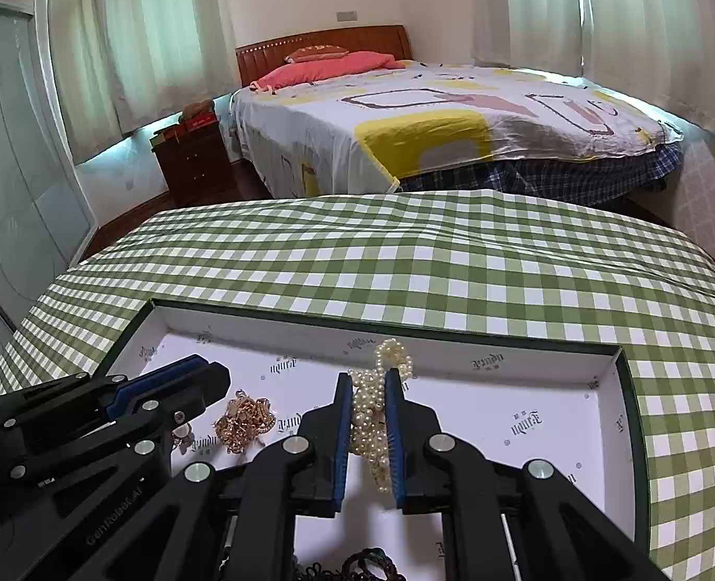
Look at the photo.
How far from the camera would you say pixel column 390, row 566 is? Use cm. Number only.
9.7

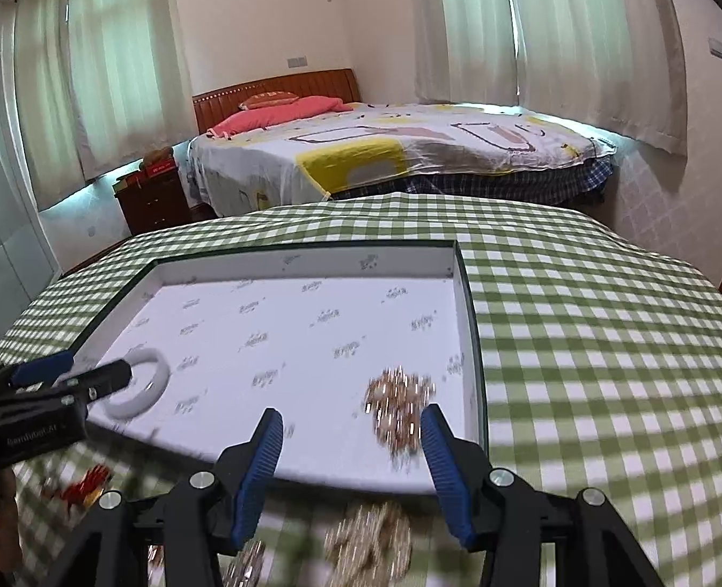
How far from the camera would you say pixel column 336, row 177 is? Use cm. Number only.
56.5

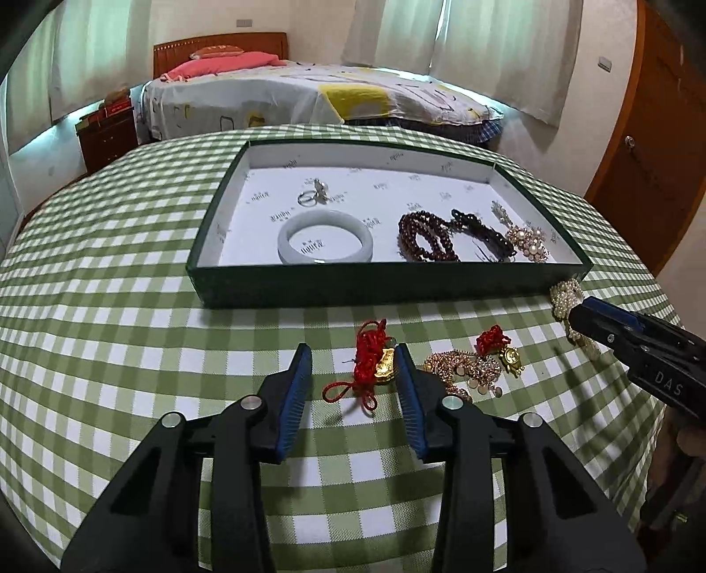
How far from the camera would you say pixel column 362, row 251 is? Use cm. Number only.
19.3

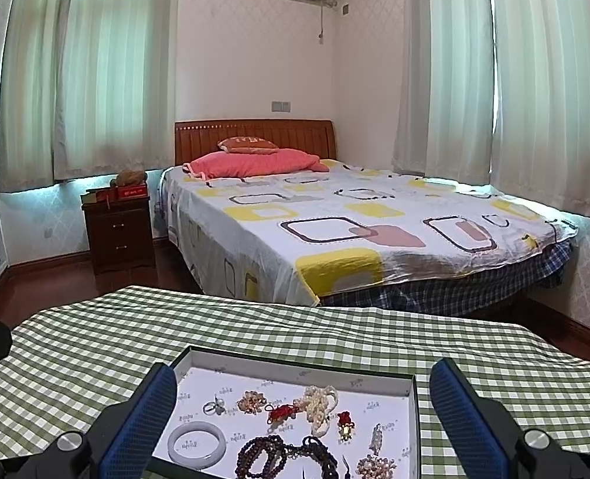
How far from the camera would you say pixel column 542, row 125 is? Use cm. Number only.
134.7

